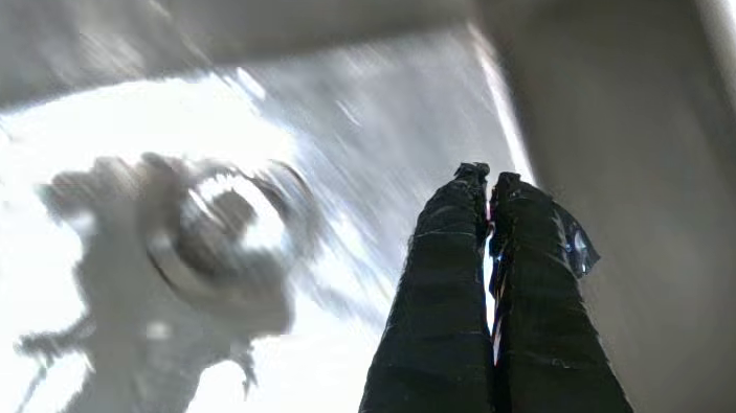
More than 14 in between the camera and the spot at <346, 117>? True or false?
true
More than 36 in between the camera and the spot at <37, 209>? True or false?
false
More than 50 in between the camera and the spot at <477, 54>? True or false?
false
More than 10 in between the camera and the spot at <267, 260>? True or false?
true
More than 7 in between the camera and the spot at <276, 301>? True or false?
true
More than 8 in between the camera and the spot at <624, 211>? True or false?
true
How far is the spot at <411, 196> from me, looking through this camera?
20.1 in
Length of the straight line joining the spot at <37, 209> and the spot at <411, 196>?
9.8 in
